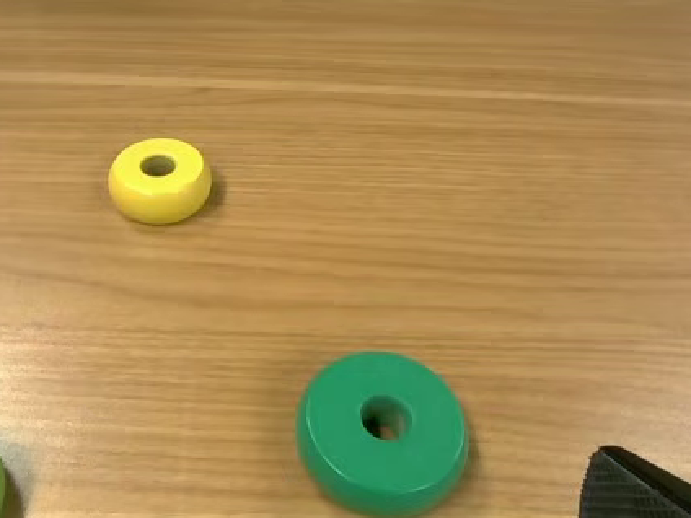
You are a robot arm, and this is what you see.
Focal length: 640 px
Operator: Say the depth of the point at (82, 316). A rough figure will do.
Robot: About 25 centimeters.
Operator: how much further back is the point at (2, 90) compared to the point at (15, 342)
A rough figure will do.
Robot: About 12 centimeters.
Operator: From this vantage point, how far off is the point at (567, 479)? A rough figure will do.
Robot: About 23 centimeters.
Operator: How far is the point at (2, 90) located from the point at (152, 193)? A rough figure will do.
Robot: About 16 centimeters.
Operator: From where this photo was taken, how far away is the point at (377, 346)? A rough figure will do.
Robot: About 26 centimeters.
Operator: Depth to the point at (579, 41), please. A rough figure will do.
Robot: About 47 centimeters.
